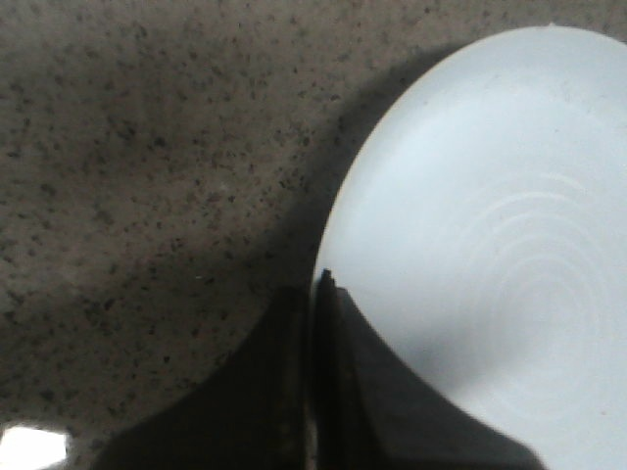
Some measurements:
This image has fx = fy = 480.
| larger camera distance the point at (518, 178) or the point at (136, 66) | The point at (518, 178). |
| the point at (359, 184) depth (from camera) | 14.9 cm. |
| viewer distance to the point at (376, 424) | 6.5 cm. |
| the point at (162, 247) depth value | 13.5 cm. |
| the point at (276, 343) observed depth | 9.2 cm. |
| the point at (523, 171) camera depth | 17.2 cm. |
